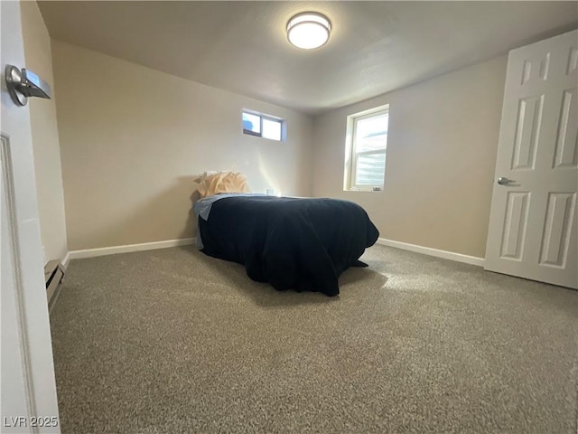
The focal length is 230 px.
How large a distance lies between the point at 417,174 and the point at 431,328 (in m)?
2.20

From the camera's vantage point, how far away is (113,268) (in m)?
2.12

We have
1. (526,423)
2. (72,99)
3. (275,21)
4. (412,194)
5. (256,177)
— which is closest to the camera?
(526,423)

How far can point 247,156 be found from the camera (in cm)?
356

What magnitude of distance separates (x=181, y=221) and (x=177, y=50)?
1.93 metres

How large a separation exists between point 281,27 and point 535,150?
249cm

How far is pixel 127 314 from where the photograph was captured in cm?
136

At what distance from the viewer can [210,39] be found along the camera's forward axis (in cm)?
213

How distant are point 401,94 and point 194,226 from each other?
129 inches

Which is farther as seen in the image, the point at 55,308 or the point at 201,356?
the point at 55,308

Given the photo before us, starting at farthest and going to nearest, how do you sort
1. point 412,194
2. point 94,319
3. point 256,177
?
point 256,177 > point 412,194 > point 94,319

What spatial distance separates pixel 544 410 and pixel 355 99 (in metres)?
3.55

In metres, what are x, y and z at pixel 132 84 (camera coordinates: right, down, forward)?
(-1.78, -1.50, 2.60)

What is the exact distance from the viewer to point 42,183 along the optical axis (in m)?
1.75

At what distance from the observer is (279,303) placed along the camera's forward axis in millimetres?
1525

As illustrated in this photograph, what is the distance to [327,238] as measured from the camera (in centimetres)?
181

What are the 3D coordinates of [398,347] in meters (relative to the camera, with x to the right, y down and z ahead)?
(0.53, 0.64, 1.11)

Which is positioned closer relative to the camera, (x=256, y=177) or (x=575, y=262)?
(x=575, y=262)

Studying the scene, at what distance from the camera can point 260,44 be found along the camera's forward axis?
2.19 m

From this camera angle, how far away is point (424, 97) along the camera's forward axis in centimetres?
281

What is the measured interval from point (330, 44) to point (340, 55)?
21 centimetres

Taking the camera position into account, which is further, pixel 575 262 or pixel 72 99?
pixel 72 99

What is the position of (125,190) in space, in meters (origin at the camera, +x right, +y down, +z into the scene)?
(-1.90, -0.31, 2.65)
